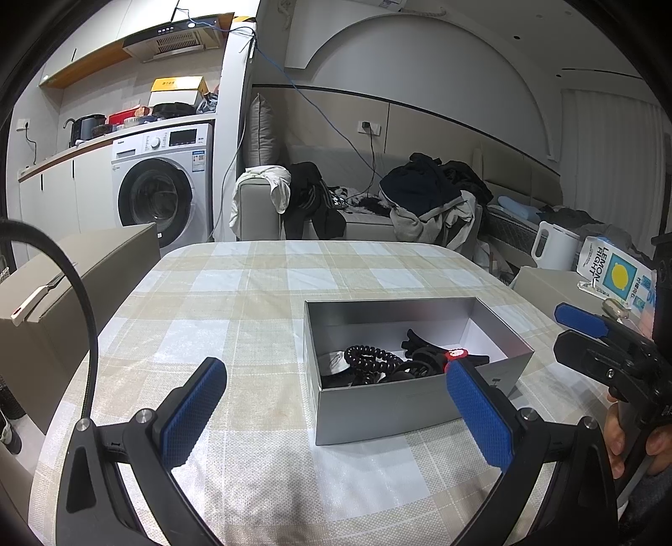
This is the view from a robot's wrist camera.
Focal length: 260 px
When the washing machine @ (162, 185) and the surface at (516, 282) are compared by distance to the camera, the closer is the surface at (516, 282).
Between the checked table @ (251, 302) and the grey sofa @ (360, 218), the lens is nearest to the checked table.
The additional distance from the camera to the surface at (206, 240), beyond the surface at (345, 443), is 106.6 cm.
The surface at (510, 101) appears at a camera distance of 165.8 cm.
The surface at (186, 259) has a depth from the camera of 42.8 cm.
